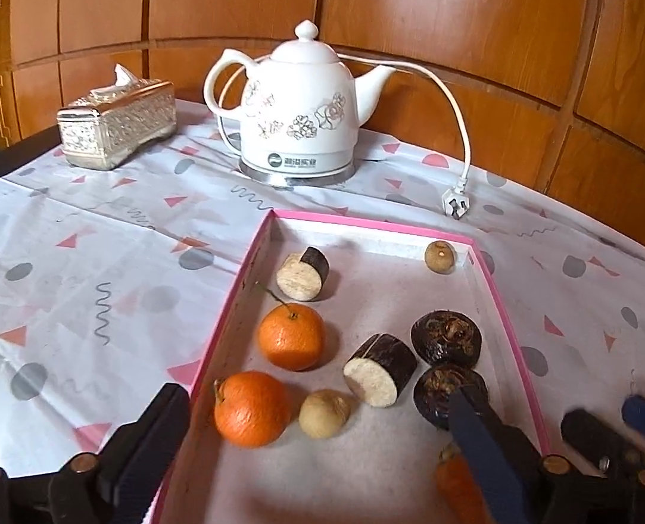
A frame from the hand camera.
Question: Q: distance between the white floral electric kettle @ (298, 108) and the silver tissue box @ (117, 123)?
Answer: Close to 26.5 cm.

Question: Q: distance between the pink-rimmed tray @ (231, 314) and the small carrot @ (462, 495)?
Answer: Close to 17.0 cm.

Question: Q: distance between the surface at (93, 490) and the surface at (158, 470)?
Answer: Close to 2.0 cm.

Question: Q: distance between the surface at (581, 236) and the surface at (330, 407)?
Answer: Close to 46.5 cm.

Question: Q: distance between the surface at (284, 212) and the surface at (408, 420)?
Answer: Close to 20.0 cm.

Question: distance from camera to the white floral electric kettle @ (298, 108)?
Answer: About 37.6 cm.

Question: Estimate how far from the lens the silver tissue box @ (117, 123) is.
Answer: About 42.7 cm from the camera.

Question: Would you say the surface at (581, 236) lies more than 20 cm from where the camera is?
Answer: Yep

